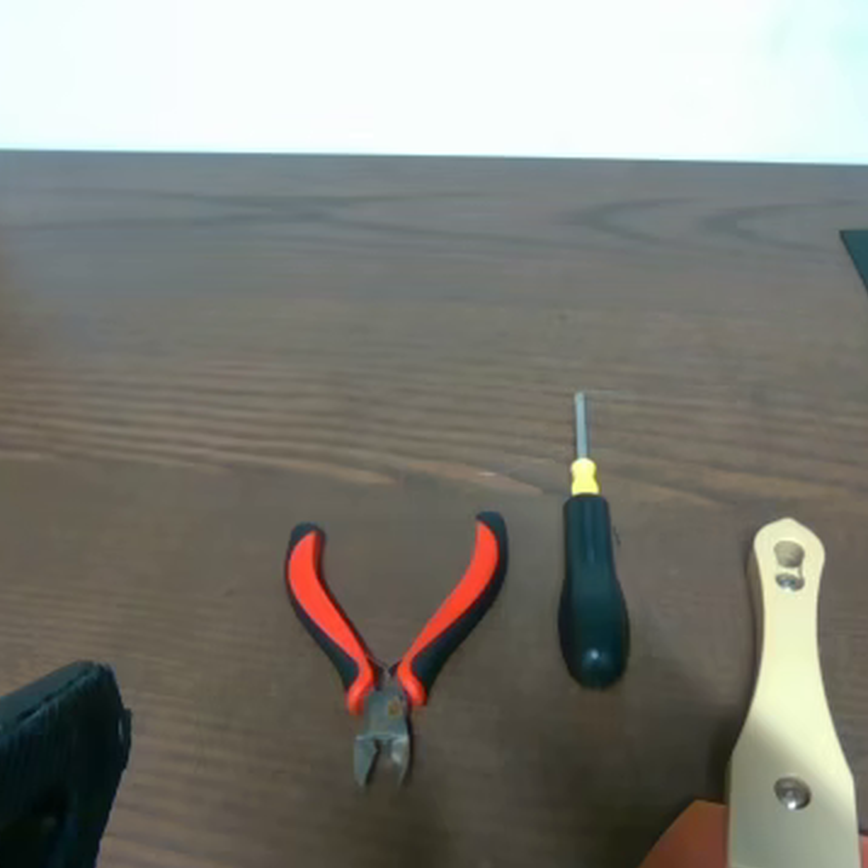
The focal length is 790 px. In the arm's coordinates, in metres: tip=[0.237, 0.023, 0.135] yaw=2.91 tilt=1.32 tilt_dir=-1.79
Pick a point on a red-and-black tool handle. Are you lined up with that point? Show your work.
Red-and-black tool handle: pixel (318, 612)
Spot straight below the gripper: below the image
Offset right in the image ≈ -0.070 m
Offset up in the image ≈ 0.119 m
Image right, in the arm's axes = (cos(yaw), sin(yaw)) = (cos(2.91), sin(2.91)) = (-0.973, 0.230)
Image up, in the arm's axes = (-sin(yaw), cos(yaw)) = (-0.230, -0.973)
Move = offset right · image right + offset up · image up = -0.070 · (-0.973, 0.230) + 0.119 · (-0.230, -0.973) = (0.041, -0.132) m
New position = tip + move = (0.237, 0.023) + (0.041, -0.132) = (0.278, -0.109) m
Distance to move = √(0.041² + (-0.132)²) = 0.138 m
Lined up (within 0.02 m)? 0.138 ≥ 0.02, so no
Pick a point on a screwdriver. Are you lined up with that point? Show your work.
Screwdriver: pixel (592, 612)
Spot straight below the gripper: below the image
Offset right in the image ≈ 0.025 m
Offset up in the image ≈ 0.113 m
Image right, in the arm's axes = (cos(yaw), sin(yaw)) = (cos(2.91), sin(2.91)) = (-0.973, 0.230)
Image up, in the arm's axes = (-sin(yaw), cos(yaw)) = (-0.230, -0.973)
Move = offset right · image right + offset up · image up = 0.025 · (-0.973, 0.230) + 0.113 · (-0.230, -0.973) = (-0.050, -0.104) m
New position = tip + move = (0.237, 0.023) + (-0.050, -0.104) = (0.187, -0.081) m
Distance to move = √((-0.050)² + (-0.104)²) = 0.115 m
Lined up (within 0.02 m)? 0.115 ≥ 0.02, so no
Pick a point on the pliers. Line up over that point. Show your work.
Pliers: pixel (384, 689)
Spot straight below the gripper: below the image
Offset right in the image ≈ -0.044 m
Offset up in the image ≈ 0.090 m
Image right, in the arm's axes = (cos(yaw), sin(yaw)) = (cos(2.91), sin(2.91)) = (-0.973, 0.230)
Image up, in the arm's axes = (-sin(yaw), cos(yaw)) = (-0.230, -0.973)
Move = offset right · image right + offset up · image up = -0.044 · (-0.973, 0.230) + 0.090 · (-0.230, -0.973) = (0.022, -0.098) m
New position = tip + move = (0.237, 0.023) + (0.022, -0.098) = (0.259, -0.075) m
Distance to move = √(0.022² + (-0.098)²) = 0.100 m
Lined up before the move (within 0.02 m)? 0.100 ≥ 0.02, so no
